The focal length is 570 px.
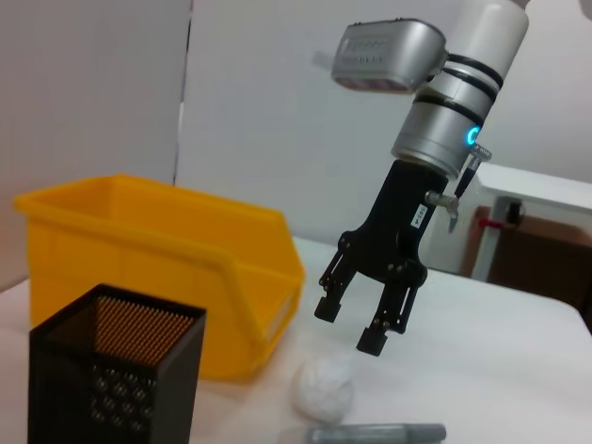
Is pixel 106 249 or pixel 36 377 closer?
pixel 36 377

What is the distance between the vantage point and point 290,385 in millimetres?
482

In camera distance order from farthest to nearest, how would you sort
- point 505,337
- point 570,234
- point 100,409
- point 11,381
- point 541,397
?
point 570,234, point 505,337, point 541,397, point 11,381, point 100,409

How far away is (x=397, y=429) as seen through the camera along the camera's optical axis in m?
0.431

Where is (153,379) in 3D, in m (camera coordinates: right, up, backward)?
(-0.071, -0.079, -0.286)

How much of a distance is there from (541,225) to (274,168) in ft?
6.824

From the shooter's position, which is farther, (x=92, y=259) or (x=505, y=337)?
(x=505, y=337)

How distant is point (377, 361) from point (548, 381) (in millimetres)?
172

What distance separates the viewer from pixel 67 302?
0.474 metres

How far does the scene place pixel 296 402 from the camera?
0.452 m

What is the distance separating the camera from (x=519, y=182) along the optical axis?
7.113ft

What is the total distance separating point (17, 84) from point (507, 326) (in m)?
0.574

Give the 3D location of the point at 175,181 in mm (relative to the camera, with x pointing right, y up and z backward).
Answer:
(-190, 65, -903)

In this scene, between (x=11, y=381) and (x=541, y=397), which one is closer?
(x=11, y=381)

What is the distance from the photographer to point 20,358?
0.453 meters

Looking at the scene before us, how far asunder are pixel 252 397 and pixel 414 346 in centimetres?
20.3

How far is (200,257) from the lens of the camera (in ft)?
1.382

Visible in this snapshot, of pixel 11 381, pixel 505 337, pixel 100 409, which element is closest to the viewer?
pixel 100 409

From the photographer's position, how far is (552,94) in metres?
2.575

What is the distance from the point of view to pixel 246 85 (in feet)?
2.730

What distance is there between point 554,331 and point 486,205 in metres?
2.192

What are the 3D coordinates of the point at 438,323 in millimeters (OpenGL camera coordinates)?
(160, -114, -650)

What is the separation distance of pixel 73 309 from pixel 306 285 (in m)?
0.385
